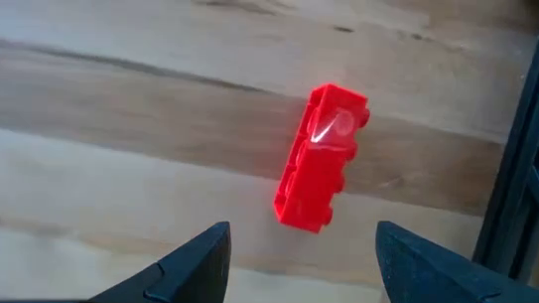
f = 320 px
> aim check on the red block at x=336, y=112, tolerance 0.02m
no
> Determine the axial distance between the fingertips and the red block. Report lengths in metres. Number only.
0.050
